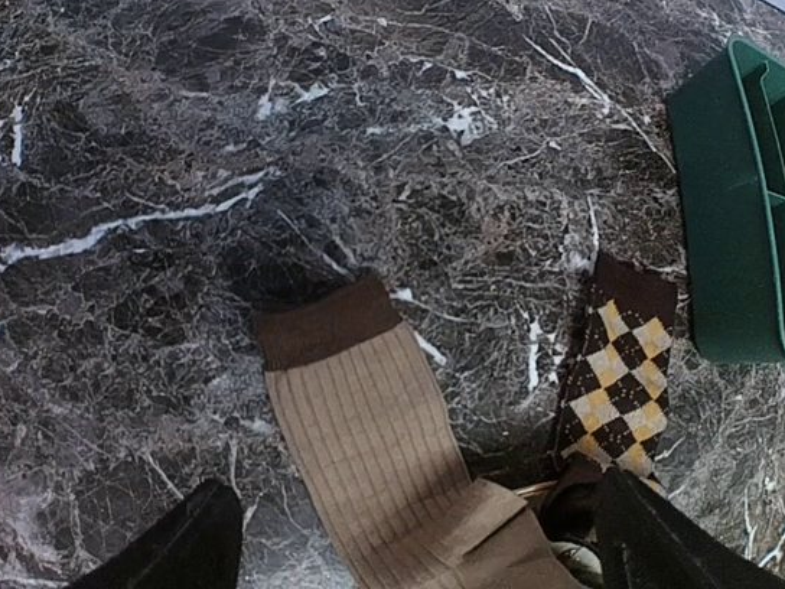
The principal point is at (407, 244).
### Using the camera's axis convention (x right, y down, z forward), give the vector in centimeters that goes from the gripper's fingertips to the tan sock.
(-3.0, 1.4, 14.3)

